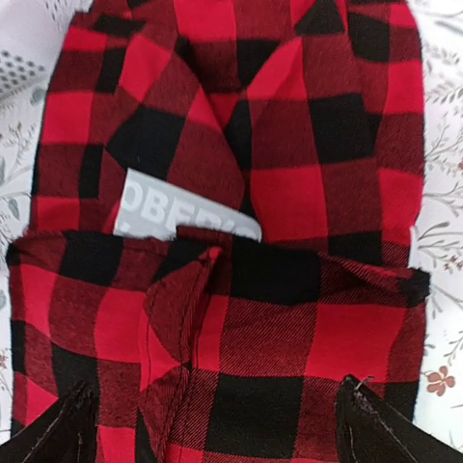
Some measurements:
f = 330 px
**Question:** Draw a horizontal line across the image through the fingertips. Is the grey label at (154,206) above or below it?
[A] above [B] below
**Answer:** [A] above

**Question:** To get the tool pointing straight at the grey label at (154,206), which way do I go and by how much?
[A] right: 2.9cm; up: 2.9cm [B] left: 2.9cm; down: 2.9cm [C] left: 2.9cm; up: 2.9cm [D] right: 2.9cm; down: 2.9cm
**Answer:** [C] left: 2.9cm; up: 2.9cm

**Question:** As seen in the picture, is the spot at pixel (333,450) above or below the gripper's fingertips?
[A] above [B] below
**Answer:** [B] below

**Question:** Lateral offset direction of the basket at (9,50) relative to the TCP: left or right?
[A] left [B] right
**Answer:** [A] left

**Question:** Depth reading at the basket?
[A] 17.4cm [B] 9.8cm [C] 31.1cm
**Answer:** [A] 17.4cm

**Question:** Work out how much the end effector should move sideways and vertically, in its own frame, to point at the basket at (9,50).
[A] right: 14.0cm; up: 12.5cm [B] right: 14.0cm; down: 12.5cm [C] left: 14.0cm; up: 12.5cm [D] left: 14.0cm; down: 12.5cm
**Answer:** [C] left: 14.0cm; up: 12.5cm

